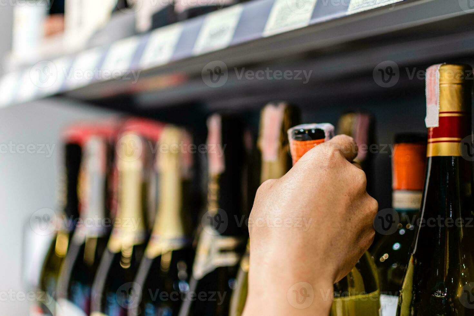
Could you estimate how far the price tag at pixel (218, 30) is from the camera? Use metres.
Approx. 0.540 m
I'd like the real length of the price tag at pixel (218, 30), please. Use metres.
Approx. 0.055 m
